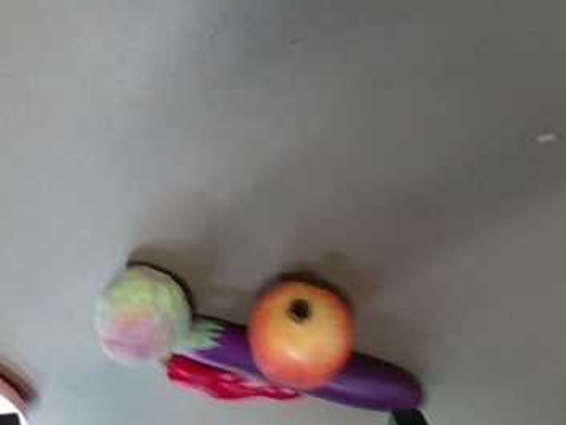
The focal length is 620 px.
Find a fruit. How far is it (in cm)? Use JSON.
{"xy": [299, 329], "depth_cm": 43.0}
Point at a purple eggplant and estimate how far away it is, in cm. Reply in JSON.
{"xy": [369, 384], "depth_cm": 49.7}
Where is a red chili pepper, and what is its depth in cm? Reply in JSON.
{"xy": [202, 377], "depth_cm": 56.2}
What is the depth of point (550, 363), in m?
0.453
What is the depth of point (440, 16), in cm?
29.0
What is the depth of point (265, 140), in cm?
37.9
